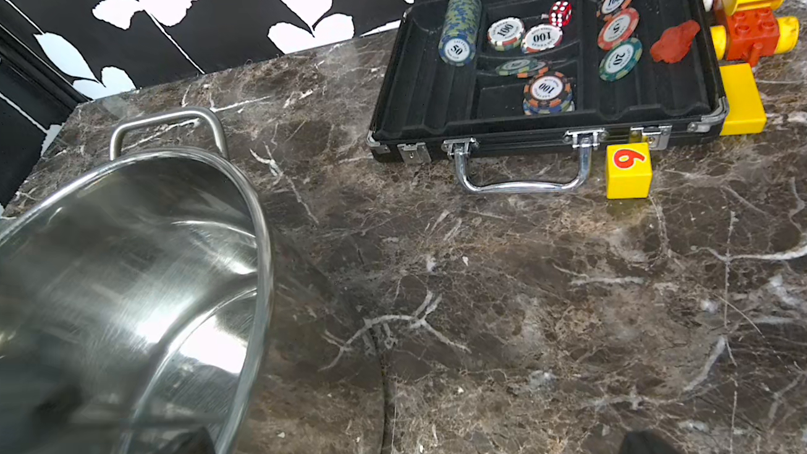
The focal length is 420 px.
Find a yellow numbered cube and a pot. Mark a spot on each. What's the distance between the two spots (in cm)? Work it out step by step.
Yellow numbered cube: pixel (629, 169), depth ≈ 29.4 cm
Pot: pixel (113, 278), depth ≈ 30.8 cm
Difference in the image plane ≈ 38.3 cm
Depth difference = 30.8 - 29.4 = 1.4 cm
Total distance = √(difference in the image plane² + depth difference²) = √(38.3² + 1.4²) = 38.3 cm
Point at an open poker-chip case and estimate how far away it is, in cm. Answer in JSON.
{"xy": [542, 73], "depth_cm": 37.1}
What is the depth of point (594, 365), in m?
0.27
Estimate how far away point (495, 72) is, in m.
0.40
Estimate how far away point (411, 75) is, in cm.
44.4
